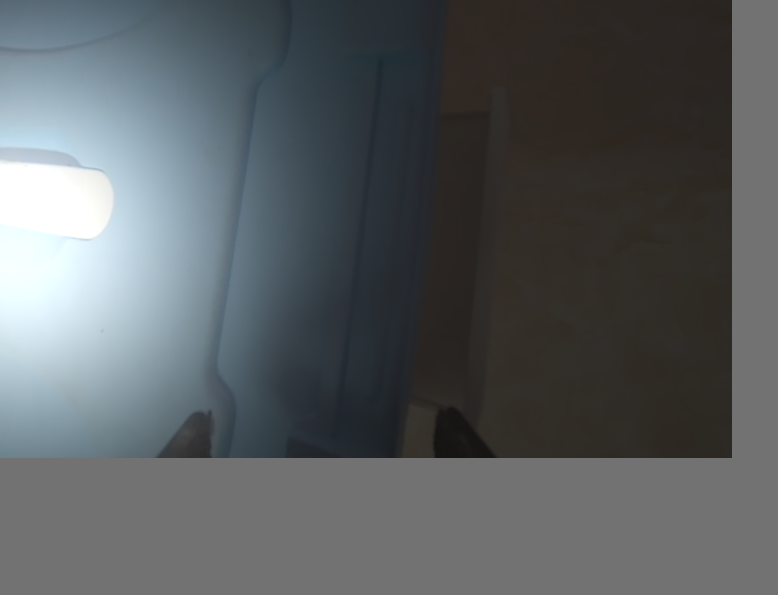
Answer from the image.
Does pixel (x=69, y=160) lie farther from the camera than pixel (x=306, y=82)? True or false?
True.
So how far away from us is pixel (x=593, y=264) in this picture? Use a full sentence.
Relative to the camera, pixel (x=593, y=264) sits at a depth of 9.8 inches.
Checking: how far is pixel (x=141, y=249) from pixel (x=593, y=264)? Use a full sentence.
Going straight from pixel (x=141, y=249) to pixel (x=593, y=264) covers 9.6 inches.
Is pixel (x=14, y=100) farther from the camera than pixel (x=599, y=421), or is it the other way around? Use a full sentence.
Between pixel (x=14, y=100) and pixel (x=599, y=421), the greater distance from the camera belongs to pixel (x=599, y=421).
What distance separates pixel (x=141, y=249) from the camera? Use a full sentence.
The depth of pixel (x=141, y=249) is 5.0 inches.
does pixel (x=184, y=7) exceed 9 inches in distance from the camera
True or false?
False.
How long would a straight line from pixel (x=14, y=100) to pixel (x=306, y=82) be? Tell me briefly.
Straight-line distance, pixel (x=14, y=100) to pixel (x=306, y=82): 5.6 inches.
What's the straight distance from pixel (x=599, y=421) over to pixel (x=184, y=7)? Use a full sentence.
distance from pixel (x=599, y=421) to pixel (x=184, y=7) is roughly 11.3 inches
